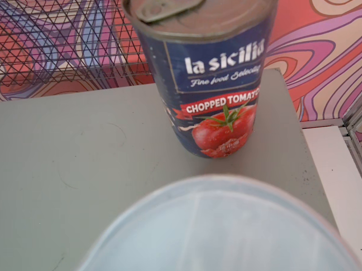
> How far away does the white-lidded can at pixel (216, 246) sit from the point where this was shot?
Roughly 8.3 centimeters.
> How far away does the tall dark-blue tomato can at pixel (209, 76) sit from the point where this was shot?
Roughly 9.3 centimeters.
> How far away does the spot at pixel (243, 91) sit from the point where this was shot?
Roughly 10.5 centimeters.
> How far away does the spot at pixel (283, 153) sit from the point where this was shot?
Roughly 15.4 centimeters.
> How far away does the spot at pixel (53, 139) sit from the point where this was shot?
Roughly 20.8 centimeters.
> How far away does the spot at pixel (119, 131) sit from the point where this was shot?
Roughly 19.7 centimeters.
